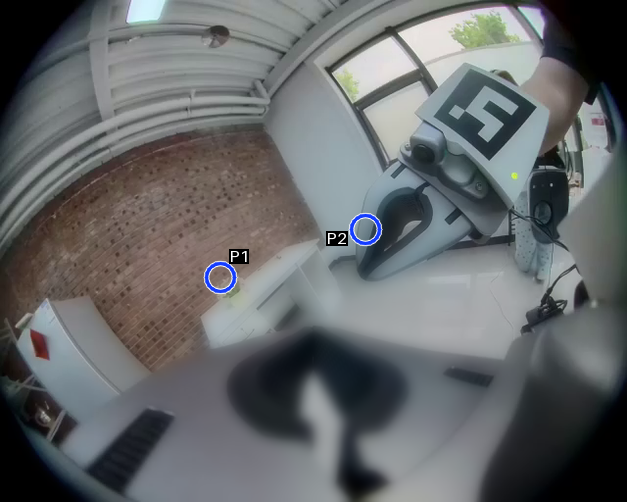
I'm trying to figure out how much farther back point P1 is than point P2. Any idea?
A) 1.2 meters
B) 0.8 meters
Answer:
A
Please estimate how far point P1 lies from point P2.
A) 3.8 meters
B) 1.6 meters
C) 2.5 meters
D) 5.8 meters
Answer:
B
